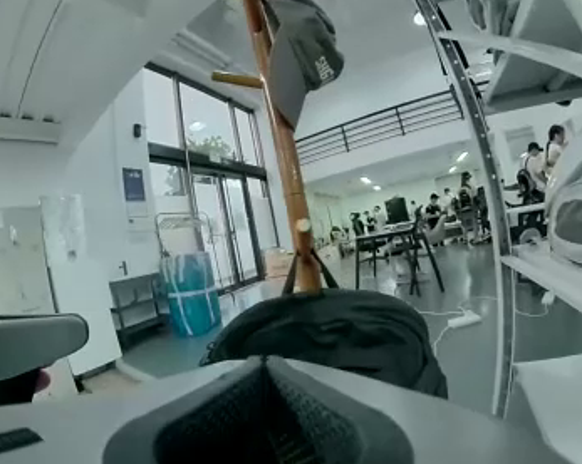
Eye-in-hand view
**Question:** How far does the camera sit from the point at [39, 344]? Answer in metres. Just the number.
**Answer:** 0.105

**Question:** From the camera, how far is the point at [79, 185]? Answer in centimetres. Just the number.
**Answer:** 230.2

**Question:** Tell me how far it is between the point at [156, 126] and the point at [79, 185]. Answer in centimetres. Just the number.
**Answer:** 183.8

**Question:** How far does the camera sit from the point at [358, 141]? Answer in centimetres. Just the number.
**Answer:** 600.3

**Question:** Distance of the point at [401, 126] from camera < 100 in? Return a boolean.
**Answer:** false

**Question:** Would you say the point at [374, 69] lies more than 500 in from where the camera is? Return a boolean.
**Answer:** false

